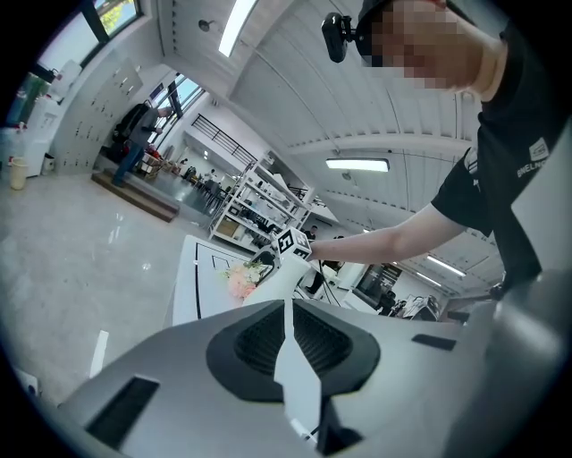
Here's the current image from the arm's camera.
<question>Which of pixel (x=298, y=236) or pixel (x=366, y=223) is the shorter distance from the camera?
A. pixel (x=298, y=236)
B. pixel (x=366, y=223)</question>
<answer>A. pixel (x=298, y=236)</answer>
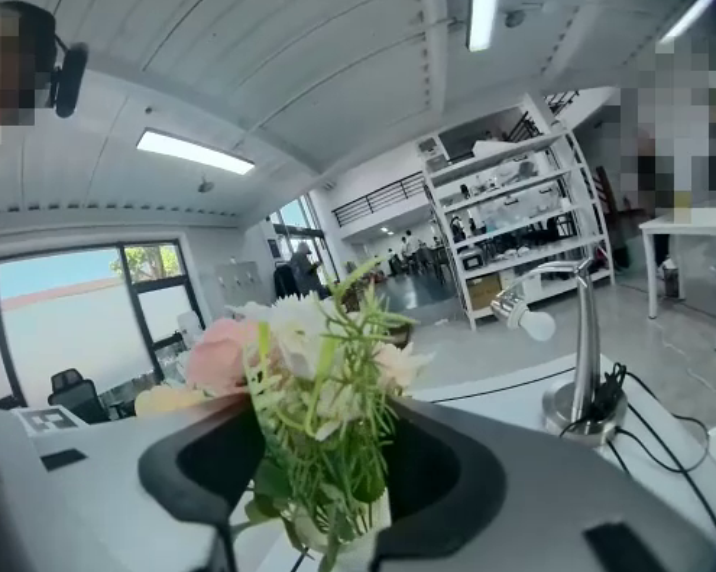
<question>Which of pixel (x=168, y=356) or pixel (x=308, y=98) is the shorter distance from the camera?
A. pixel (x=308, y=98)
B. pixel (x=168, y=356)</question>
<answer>A. pixel (x=308, y=98)</answer>
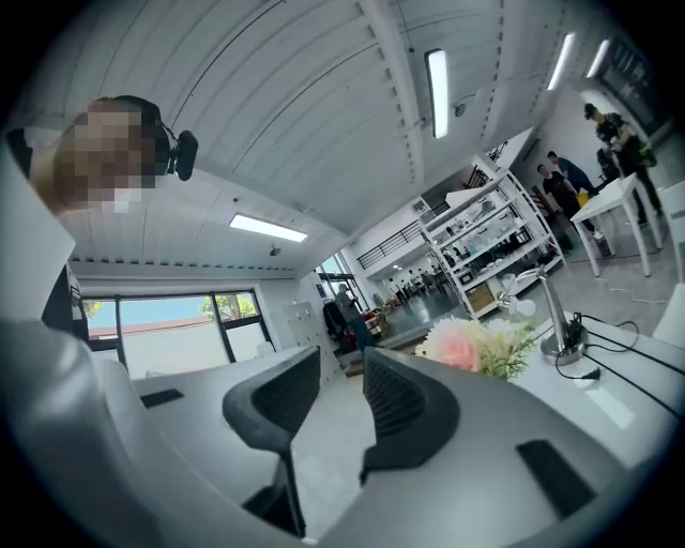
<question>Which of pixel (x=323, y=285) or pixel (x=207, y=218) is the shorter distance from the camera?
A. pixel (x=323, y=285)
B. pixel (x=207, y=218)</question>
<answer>B. pixel (x=207, y=218)</answer>
